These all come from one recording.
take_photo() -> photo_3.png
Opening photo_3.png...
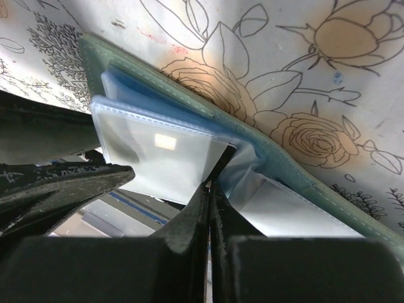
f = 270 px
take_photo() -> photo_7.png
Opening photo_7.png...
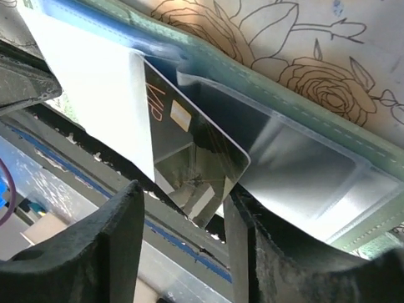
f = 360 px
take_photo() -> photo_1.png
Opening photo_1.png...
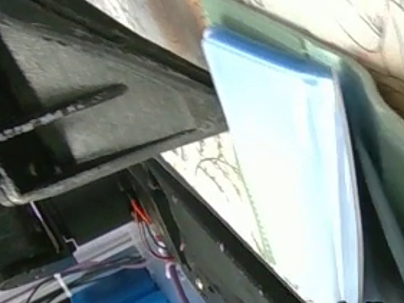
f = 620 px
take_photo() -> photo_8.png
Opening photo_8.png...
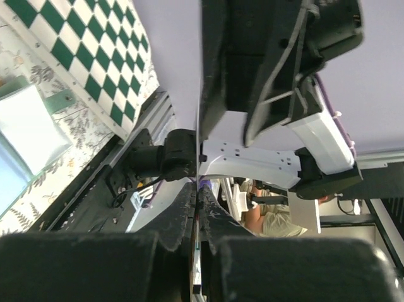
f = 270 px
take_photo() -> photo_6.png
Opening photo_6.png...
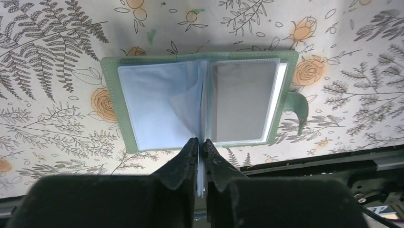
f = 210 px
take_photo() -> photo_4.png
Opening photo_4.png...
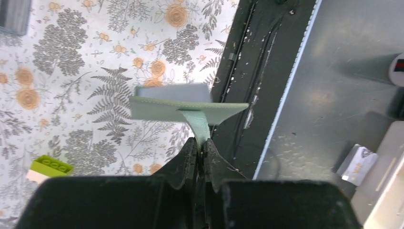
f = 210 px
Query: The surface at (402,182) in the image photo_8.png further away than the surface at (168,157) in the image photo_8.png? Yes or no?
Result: Yes.
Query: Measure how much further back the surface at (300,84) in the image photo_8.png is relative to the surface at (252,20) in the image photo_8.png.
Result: 9.9cm.
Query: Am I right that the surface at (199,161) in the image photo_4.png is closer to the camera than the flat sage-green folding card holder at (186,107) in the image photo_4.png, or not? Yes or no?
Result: Yes.
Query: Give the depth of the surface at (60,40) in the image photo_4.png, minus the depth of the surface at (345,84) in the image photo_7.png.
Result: 28.6cm.
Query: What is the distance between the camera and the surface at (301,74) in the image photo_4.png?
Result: 43.9cm.
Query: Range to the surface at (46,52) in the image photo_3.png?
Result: 12.9cm.
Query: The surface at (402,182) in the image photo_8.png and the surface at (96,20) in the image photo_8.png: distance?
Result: 101.1cm.
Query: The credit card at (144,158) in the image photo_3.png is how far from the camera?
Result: 13.2cm.
